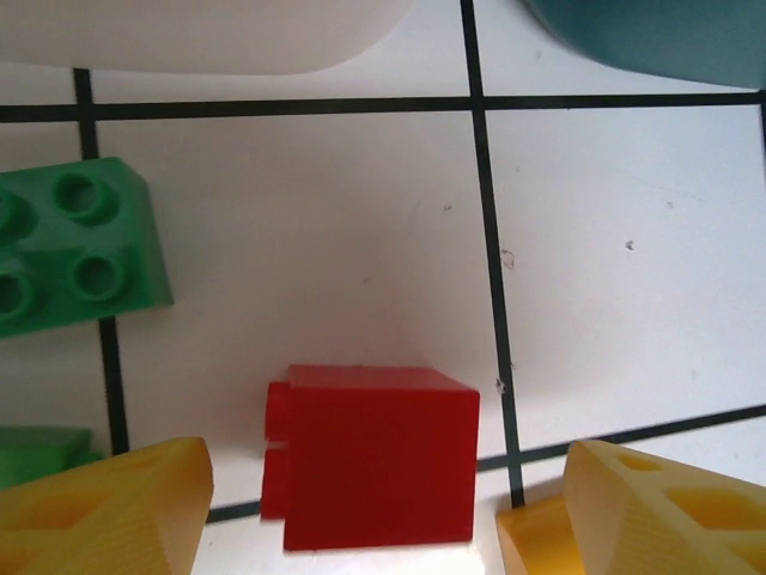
Operator: Hand placement for shoving the green lego at pixel (73, 246) toward the gripper: left or right side of it, from the camera's view?
Robot: left
Operator: Would moving the red lego at pixel (381, 455) a bit to the left, as the camera sees it, bring it sideways closer to the green lego at pixel (73, 246)?
Robot: yes
Operator: With scissors working down from the picture's top, which of the red lego at pixel (381, 455) or the green lego at pixel (73, 246) do they reach first?
Robot: the green lego
